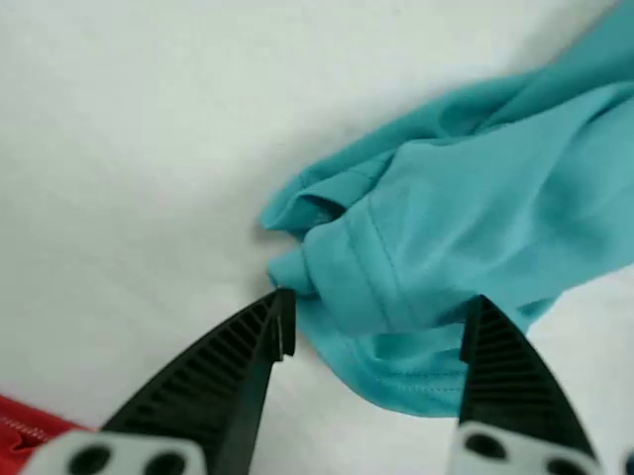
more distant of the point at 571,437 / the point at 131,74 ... point at 131,74
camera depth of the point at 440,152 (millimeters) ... 129
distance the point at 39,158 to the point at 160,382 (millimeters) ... 106
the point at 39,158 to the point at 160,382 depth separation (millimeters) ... 64
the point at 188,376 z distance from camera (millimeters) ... 94
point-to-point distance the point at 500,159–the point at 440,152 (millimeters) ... 16
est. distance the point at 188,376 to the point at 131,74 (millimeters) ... 101
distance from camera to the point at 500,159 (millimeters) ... 123
